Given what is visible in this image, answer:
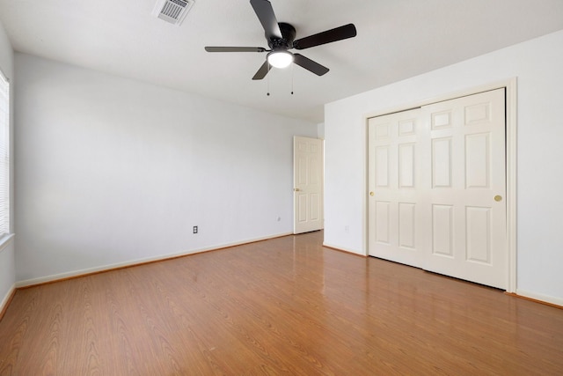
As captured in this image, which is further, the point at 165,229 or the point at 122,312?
the point at 165,229

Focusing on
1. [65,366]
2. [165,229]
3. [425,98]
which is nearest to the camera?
[65,366]

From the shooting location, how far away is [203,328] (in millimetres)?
1952

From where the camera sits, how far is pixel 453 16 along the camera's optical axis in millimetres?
2021

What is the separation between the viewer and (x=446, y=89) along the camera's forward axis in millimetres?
2908

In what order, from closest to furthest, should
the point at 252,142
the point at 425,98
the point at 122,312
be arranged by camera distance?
1. the point at 122,312
2. the point at 425,98
3. the point at 252,142

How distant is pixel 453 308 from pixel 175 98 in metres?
4.27

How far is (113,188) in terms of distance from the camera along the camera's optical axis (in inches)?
126

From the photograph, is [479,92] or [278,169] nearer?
[479,92]

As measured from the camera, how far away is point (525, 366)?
1.52m

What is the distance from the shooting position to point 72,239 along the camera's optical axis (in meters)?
2.93

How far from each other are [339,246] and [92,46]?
4.10m

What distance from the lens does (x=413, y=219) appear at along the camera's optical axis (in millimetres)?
3297

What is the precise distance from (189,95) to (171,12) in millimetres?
1930

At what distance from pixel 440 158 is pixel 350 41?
176 centimetres

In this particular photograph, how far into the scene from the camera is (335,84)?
3.40m

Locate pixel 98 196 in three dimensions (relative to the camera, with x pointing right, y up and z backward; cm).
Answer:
(-232, -11, -309)

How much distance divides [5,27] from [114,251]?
251 centimetres

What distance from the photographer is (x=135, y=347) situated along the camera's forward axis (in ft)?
5.67

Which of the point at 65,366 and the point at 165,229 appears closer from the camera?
the point at 65,366

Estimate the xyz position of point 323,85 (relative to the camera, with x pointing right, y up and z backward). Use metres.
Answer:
(0.59, 1.45, -3.46)

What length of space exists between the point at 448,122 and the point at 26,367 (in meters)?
4.31
